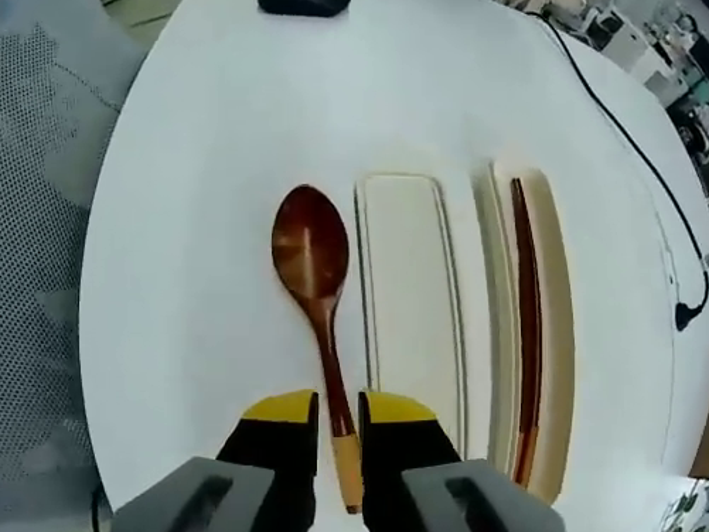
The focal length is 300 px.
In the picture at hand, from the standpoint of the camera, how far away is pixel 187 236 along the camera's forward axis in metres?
0.158

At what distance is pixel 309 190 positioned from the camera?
156 mm

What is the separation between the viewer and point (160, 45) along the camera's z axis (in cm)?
20.0

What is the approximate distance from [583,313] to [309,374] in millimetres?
208

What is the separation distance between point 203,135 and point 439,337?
0.203 metres

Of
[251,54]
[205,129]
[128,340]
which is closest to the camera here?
[128,340]

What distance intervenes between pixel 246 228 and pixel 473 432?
18.2 centimetres

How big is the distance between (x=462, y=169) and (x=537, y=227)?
6.8 centimetres

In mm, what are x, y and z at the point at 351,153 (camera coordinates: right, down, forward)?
(-1, -73, 186)

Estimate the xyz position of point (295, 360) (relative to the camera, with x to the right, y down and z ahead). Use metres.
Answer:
(-0.031, 0.050, 0.150)

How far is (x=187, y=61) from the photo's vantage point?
0.196 meters

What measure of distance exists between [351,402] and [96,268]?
18.2 centimetres

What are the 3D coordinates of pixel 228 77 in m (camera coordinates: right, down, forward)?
(-0.100, -0.155, 0.193)

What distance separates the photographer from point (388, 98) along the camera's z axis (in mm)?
204

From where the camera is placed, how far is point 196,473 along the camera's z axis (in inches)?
2.06

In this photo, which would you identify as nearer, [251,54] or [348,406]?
[348,406]

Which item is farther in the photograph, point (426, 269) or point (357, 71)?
point (357, 71)

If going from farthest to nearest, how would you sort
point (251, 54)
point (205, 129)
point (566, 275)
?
point (251, 54), point (205, 129), point (566, 275)

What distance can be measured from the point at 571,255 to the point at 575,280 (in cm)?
2.0

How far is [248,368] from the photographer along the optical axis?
0.145 m

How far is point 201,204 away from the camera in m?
0.164

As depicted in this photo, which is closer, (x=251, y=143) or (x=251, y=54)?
(x=251, y=143)

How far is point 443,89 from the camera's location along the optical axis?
0.711 ft
